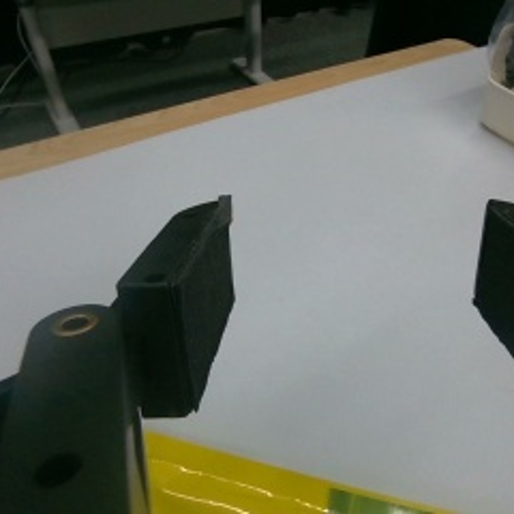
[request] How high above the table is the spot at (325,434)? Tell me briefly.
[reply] It's 0.0cm up.
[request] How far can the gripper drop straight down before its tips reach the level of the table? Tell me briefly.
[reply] I'd estimate 15.9cm.
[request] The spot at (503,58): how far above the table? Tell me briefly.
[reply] Its height is 7.0cm.
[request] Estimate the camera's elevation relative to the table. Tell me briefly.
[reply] It's 23.2cm up.
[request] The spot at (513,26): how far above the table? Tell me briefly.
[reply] Its height is 9.8cm.
